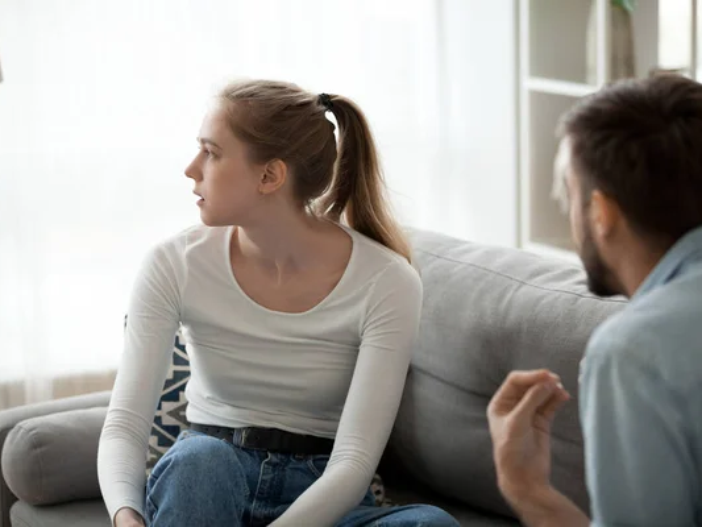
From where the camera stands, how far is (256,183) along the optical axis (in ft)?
6.60

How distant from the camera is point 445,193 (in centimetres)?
381

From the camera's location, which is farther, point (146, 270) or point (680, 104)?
point (146, 270)

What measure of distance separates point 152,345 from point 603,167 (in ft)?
3.45

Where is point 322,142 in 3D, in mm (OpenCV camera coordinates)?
(-52, -214, 2045)

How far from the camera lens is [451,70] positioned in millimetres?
3754

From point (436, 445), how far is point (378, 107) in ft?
5.78

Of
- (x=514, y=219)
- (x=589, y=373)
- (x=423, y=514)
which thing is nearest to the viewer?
(x=589, y=373)

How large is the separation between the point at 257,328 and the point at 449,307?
1.22ft

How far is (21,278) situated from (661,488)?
248cm

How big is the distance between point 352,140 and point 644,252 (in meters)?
0.93

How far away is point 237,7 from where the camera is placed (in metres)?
3.41

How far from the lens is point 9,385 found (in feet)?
10.9

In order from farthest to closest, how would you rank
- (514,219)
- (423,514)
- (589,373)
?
(514,219), (423,514), (589,373)

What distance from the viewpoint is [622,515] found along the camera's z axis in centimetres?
118

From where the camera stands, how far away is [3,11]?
313cm

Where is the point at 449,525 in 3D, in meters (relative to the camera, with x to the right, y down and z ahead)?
(0.16, 0.42, 1.85)

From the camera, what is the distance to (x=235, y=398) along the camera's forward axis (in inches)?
82.3

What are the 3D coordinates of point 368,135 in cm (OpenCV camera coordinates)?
(3, -24, 212)

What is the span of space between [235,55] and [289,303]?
155 centimetres

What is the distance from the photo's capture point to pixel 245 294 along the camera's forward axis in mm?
2078

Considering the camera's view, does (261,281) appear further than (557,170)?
Yes
